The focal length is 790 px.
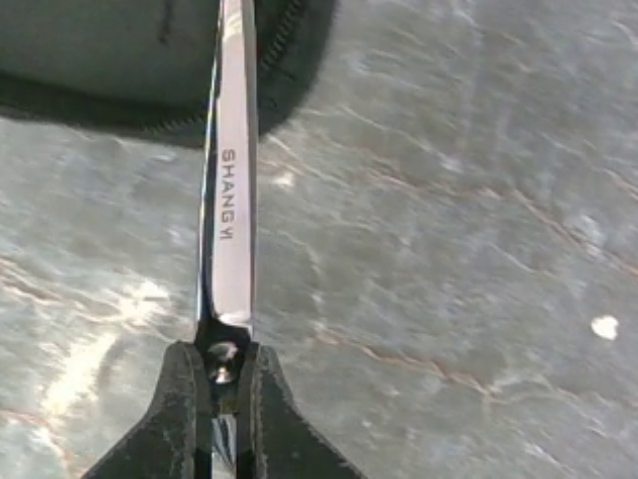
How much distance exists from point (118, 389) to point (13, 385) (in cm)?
2.7

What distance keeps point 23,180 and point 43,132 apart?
13mm

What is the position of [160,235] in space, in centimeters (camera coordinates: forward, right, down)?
(19.2, -3.9, -0.1)

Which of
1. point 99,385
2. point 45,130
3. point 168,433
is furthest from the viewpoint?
point 99,385

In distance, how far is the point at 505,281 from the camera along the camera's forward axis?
0.698 ft

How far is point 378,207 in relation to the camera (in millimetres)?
200

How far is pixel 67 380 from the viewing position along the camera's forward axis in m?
0.199

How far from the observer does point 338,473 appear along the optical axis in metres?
0.089

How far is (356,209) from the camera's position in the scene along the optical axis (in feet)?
0.653

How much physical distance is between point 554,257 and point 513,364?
1.25 inches

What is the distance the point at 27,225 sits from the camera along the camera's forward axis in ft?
0.607

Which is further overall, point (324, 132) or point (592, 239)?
point (592, 239)

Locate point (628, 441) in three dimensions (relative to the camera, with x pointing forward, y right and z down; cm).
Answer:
(23.6, 8.9, 5.9)

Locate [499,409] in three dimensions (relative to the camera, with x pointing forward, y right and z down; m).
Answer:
(0.225, 0.050, 0.047)

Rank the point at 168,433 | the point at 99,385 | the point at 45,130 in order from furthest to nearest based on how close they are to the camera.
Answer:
1. the point at 99,385
2. the point at 45,130
3. the point at 168,433

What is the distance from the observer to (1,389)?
19.7cm

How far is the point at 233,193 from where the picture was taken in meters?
0.141

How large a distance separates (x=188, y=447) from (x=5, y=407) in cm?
12.5

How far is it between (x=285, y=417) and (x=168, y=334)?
9.9 cm

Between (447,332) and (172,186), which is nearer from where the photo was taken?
(172,186)

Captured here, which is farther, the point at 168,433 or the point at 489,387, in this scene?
the point at 489,387

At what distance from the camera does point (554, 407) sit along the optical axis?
0.228 meters
